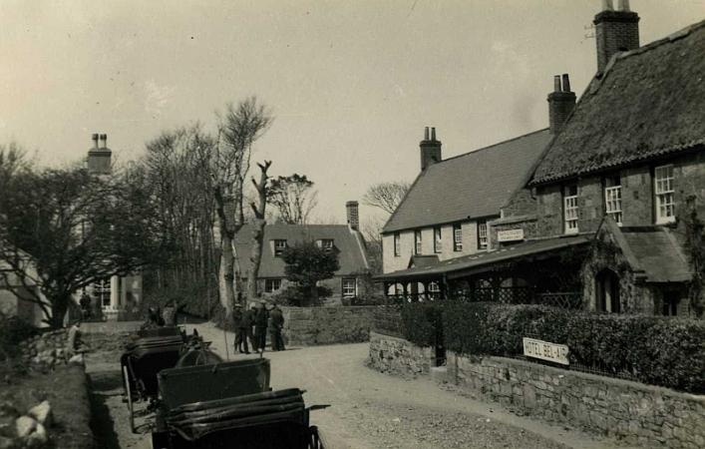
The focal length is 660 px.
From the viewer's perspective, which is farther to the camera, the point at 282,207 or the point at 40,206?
the point at 282,207

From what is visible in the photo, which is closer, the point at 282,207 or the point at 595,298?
the point at 595,298

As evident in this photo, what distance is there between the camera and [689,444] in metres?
9.86

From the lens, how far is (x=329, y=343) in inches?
1156

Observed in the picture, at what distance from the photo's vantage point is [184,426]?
730 centimetres

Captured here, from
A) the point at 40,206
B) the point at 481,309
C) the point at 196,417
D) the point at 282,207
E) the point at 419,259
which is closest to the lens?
the point at 196,417

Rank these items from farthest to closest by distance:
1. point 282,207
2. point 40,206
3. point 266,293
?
1. point 282,207
2. point 266,293
3. point 40,206

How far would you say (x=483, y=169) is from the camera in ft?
132

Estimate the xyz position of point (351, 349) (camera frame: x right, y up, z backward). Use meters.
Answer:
(-0.04, -5.13, -26.98)

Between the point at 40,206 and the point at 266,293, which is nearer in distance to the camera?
the point at 40,206

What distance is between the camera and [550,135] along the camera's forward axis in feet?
111

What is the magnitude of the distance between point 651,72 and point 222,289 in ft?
124

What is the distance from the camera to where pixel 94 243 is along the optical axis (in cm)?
2077

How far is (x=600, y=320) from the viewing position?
12383 millimetres

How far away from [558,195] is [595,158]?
2.29 meters

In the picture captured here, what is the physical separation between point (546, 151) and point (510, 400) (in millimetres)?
12545

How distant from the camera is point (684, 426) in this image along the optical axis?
10.0 meters

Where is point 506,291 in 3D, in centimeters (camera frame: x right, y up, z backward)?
(564, -247, -2416)

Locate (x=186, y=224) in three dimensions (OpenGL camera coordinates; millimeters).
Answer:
(-13816, 42, -54938)

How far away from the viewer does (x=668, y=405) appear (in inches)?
409

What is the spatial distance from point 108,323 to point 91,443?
18656 mm

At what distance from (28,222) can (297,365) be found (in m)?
9.45

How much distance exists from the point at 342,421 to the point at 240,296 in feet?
112
